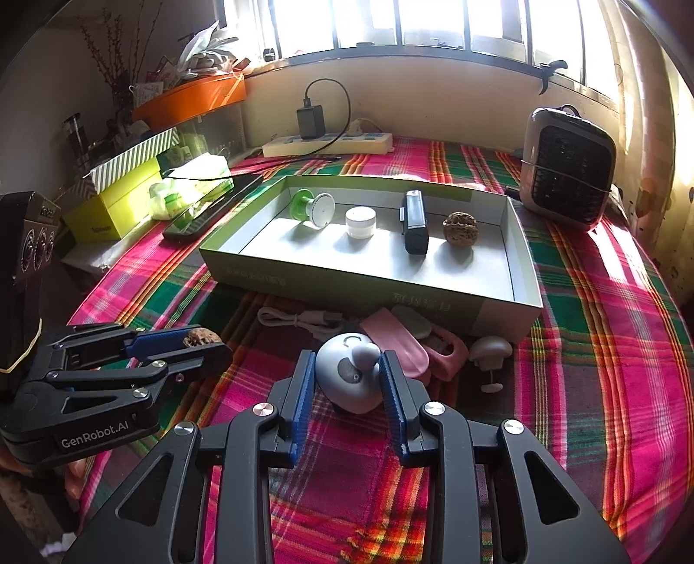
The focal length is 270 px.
does the spot at (241, 440) exceed 9 centimetres in distance from the camera
True or false?
Answer: false
What is the depth value of the spot at (338, 451)?
Answer: 11.3 centimetres
Give the pixel coordinates of a grey rounded gadget.
Answer: (347, 377)
Where in the image do you see a small white jar, and how far from the camera (in centimeters)?
Answer: (359, 221), 21.8 centimetres
At what distance from the camera does the shallow cardboard box at (277, 277) appear?
Answer: 17.3 centimetres
